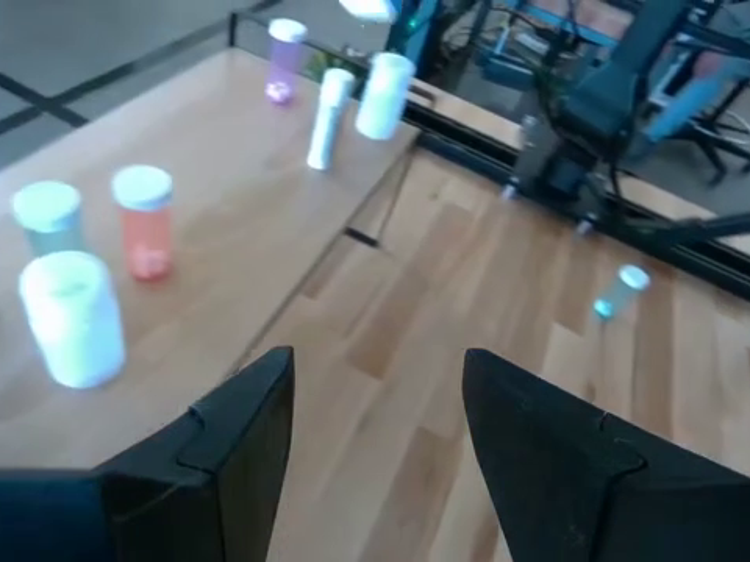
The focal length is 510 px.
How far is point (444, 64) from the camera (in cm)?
230.0
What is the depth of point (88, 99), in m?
2.001
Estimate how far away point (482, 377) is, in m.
0.096
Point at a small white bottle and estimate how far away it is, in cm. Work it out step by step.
Pixel: (336, 80)
Endpoints: (313, 168), (341, 69)
Size in pixels = sqrt((341 - 313)**2 + (168 - 69)**2) = 103 px
Actual size ~ 7.2 cm
Distance from the camera = focal length * actual size / size in pixels = 510 * 7.2 / 103 = 35.7 cm
